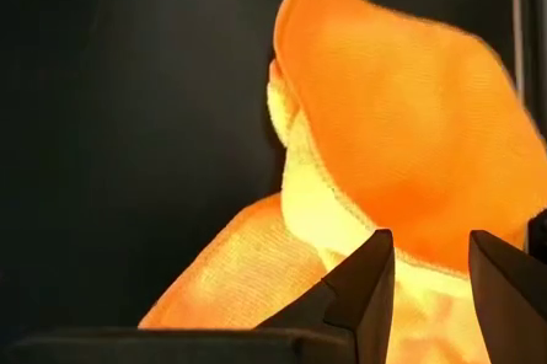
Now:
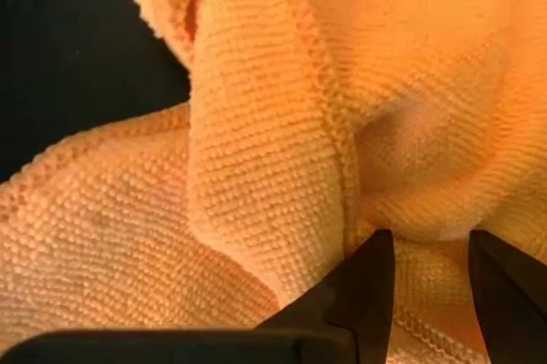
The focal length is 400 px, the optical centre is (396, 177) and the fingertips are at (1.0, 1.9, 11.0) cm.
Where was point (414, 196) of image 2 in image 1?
[409, 225]
